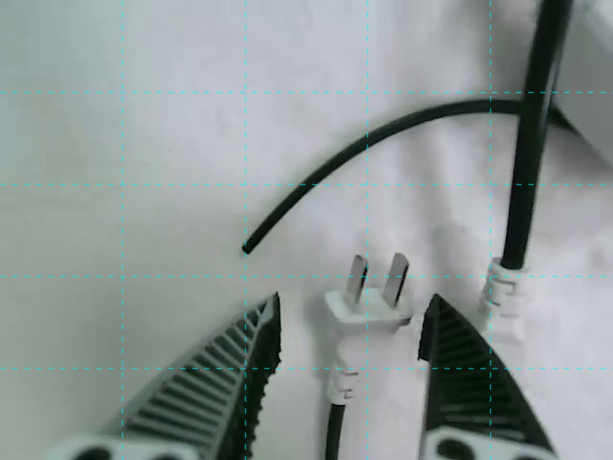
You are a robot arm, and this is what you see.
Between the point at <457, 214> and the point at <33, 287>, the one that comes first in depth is the point at <457, 214>.
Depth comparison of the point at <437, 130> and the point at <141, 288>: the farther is the point at <141, 288>.
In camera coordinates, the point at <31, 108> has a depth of 0.126m.
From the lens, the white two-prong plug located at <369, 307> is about 0.129m away.
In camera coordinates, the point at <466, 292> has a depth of 0.129m.
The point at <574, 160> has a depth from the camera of 0.114m.
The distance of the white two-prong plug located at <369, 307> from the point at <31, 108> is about 0.114m.
